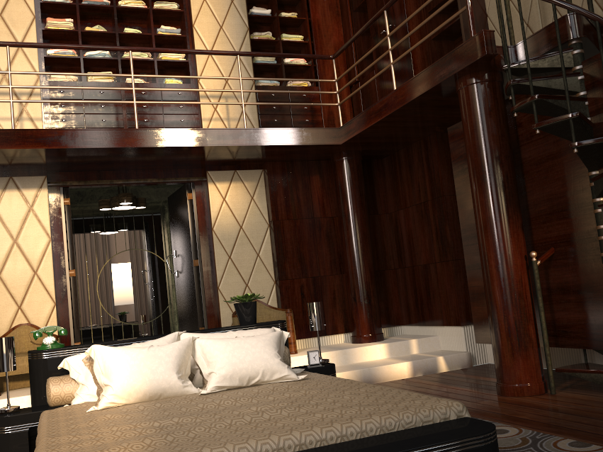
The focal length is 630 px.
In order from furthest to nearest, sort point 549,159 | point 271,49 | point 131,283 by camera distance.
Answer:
point 131,283, point 271,49, point 549,159

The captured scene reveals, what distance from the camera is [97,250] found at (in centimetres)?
764

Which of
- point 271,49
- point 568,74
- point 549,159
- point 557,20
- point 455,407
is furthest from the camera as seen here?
point 271,49

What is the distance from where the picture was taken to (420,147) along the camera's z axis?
20.4 feet

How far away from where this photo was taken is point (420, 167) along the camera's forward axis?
6.24m

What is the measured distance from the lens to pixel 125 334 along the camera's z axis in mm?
7616

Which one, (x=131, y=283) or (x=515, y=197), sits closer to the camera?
(x=515, y=197)

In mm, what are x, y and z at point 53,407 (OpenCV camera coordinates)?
(-1319, 963, 3308)

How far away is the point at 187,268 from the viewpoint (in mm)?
6472

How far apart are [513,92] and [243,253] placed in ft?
10.5

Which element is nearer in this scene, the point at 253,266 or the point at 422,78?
the point at 422,78

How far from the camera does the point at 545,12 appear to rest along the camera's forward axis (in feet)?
16.2

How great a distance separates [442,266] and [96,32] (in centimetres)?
409

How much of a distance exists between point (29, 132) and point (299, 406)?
3.71 metres

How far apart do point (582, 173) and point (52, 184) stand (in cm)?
450

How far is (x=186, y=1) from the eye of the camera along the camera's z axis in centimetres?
658

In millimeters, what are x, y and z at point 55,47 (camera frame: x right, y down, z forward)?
(-2048, -1483, 5233)

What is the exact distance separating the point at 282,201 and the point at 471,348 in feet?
7.64

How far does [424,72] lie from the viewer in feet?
15.3

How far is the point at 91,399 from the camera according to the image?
10.5 ft

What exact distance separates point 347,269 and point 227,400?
12.3ft

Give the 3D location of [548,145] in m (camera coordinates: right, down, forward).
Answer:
(1.65, -0.54, 4.24)

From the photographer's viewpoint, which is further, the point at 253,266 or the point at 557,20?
the point at 253,266
